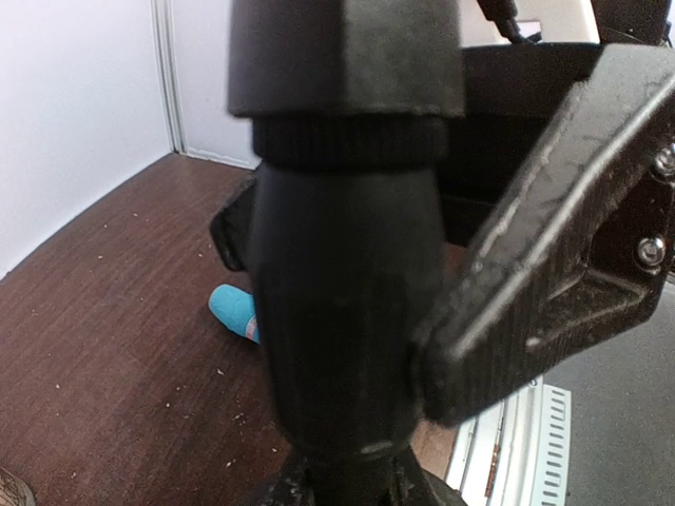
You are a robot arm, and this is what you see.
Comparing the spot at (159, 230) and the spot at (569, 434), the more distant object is the spot at (159, 230).
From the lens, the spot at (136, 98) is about 61.1cm away.
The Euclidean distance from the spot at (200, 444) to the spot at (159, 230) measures 36.0cm.
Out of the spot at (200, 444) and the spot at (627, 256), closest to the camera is the spot at (627, 256).
